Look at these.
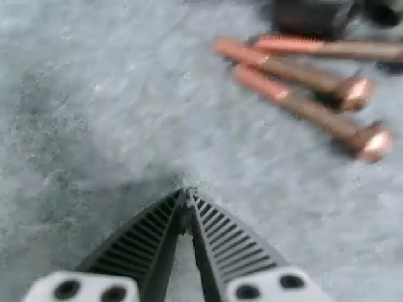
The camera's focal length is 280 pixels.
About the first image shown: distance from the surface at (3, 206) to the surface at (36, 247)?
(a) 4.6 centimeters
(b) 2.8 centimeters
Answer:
(b) 2.8 centimeters
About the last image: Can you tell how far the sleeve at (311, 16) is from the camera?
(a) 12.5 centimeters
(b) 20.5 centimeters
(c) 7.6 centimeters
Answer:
(a) 12.5 centimeters
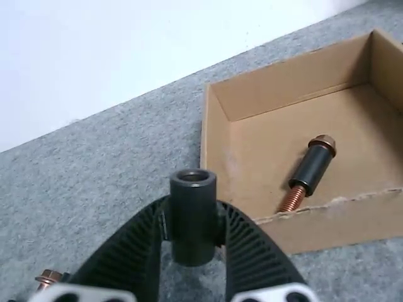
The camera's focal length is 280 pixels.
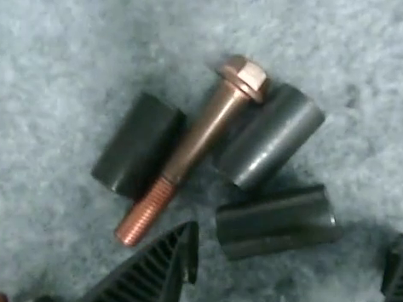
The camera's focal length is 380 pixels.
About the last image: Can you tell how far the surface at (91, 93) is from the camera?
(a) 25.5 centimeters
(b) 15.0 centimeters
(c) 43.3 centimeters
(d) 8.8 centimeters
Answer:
(b) 15.0 centimeters
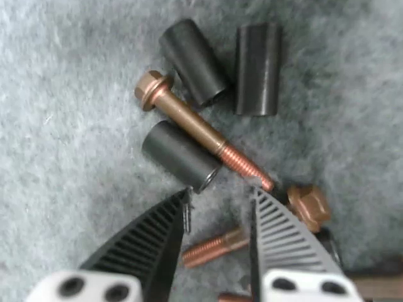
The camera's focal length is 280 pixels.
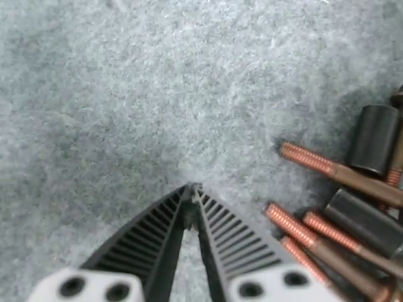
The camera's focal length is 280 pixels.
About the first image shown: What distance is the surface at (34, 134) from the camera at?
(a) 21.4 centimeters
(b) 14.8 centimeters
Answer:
(b) 14.8 centimeters
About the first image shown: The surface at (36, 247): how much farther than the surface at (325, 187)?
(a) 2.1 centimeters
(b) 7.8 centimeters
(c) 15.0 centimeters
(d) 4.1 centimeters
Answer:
(a) 2.1 centimeters
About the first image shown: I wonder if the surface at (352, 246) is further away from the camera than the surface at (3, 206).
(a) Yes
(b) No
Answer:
(b) No
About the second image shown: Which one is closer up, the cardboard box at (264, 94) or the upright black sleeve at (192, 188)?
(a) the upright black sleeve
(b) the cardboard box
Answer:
(a) the upright black sleeve
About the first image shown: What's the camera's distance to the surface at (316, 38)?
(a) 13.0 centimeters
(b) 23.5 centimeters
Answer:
(a) 13.0 centimeters
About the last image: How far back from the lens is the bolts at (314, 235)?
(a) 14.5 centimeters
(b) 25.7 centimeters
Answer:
(a) 14.5 centimeters
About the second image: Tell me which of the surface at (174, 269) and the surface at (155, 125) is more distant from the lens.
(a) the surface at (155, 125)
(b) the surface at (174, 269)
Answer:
(a) the surface at (155, 125)
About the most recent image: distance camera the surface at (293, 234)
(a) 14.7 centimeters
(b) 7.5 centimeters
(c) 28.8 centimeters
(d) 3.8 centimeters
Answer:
(a) 14.7 centimeters
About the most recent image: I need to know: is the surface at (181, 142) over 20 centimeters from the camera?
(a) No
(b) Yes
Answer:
(a) No
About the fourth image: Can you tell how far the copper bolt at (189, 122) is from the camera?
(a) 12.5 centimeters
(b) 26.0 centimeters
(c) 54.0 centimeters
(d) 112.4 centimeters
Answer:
(a) 12.5 centimeters
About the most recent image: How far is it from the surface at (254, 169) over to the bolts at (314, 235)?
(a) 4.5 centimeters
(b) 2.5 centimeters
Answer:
(a) 4.5 centimeters
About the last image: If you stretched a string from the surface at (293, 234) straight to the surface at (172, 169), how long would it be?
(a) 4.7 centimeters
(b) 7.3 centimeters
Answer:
(b) 7.3 centimeters
